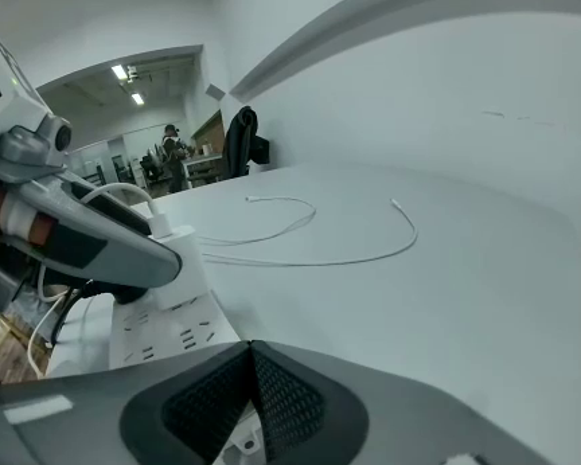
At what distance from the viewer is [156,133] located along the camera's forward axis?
4544mm

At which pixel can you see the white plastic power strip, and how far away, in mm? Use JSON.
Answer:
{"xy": [153, 325], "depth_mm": 120}

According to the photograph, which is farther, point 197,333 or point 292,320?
point 292,320

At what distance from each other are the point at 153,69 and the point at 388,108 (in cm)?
530.3

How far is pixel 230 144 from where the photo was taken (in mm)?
1601

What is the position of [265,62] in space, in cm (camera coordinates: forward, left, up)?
(134.0, 14.7, 135.2)

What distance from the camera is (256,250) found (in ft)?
0.891

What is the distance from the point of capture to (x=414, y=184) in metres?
0.546

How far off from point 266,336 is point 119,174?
6666 mm

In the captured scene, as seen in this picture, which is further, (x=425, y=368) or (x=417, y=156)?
(x=417, y=156)

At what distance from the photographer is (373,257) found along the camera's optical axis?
0.242 meters

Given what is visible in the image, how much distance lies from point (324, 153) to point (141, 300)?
1.389m

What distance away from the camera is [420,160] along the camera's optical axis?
80.4cm

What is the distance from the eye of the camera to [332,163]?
38.48 inches

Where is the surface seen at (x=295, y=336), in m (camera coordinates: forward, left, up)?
(0.146, -0.005, -0.081)

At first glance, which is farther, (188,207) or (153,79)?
(153,79)

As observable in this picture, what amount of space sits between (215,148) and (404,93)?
14.180ft

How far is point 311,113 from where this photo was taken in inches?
52.08
